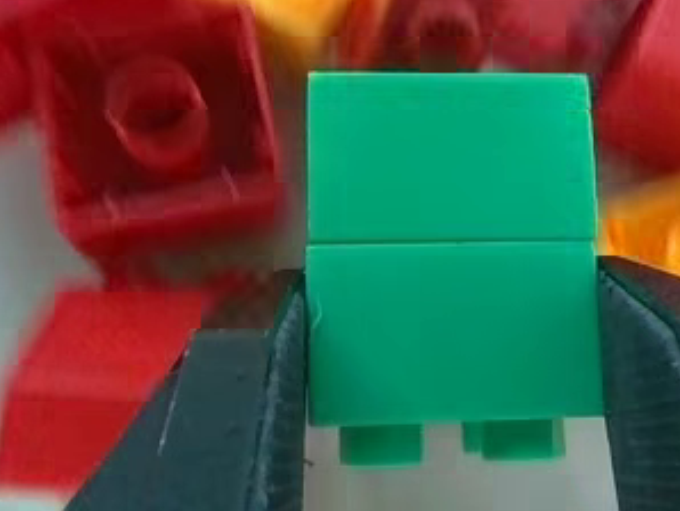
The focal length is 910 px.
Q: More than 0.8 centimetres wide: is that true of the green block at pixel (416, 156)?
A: yes
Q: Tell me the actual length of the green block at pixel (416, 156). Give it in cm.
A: 3.1 centimetres
